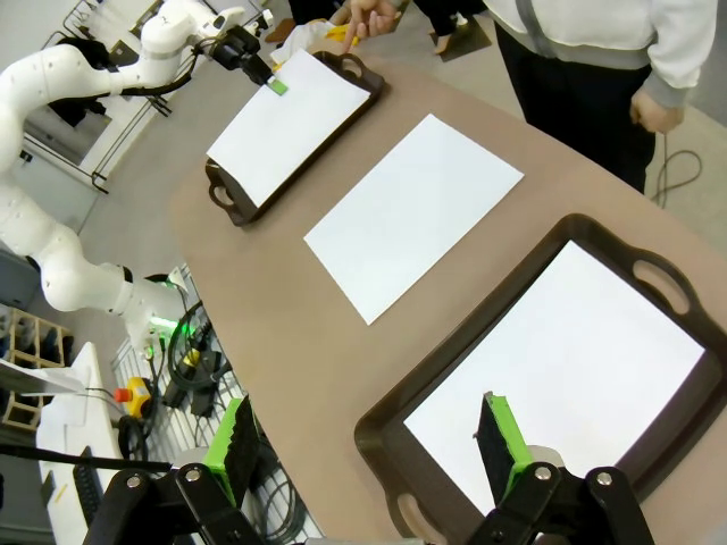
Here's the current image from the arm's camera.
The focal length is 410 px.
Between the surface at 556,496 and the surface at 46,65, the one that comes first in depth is the surface at 556,496.
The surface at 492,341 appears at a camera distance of 45.8 centimetres.
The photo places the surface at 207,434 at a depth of 81.2 centimetres.
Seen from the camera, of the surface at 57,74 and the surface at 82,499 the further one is the surface at 82,499.
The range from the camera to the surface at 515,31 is 55.8 centimetres.
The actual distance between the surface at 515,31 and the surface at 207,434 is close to 98.9 centimetres.
